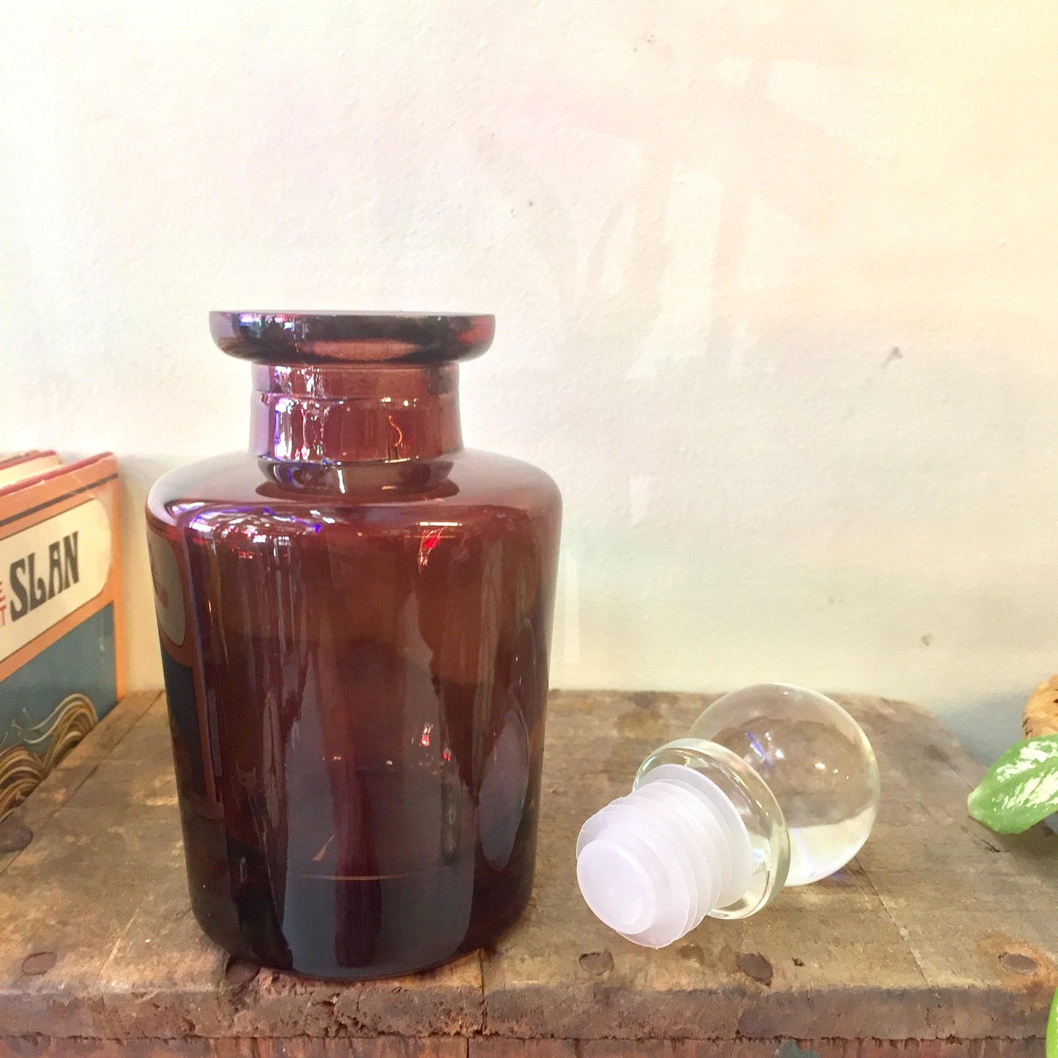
Input: Verify: width of the amber glass bottle at (354,651) > 7.4 inches? True or false?
Output: false
Input: What's the actual width across the frosted glass stopper shank at (663,857)? Give it in inches. Round it.
Output: 2
Input: How long is the bottle neck at (354,411) physically? Give it in inches. Round it.
Output: 2
Input: How long is the amber glass bottle at (354,651) in actual size? Give it in inches. Round it.
Output: 7
Input: How much length does the flared bottle lip at (351,337) have? Give it in inches. Round it.
Output: 3
Input: how far away is the frosted glass stopper shank at (663,857) from the camera in this shot
Give it in inches. Round it.
Output: 12
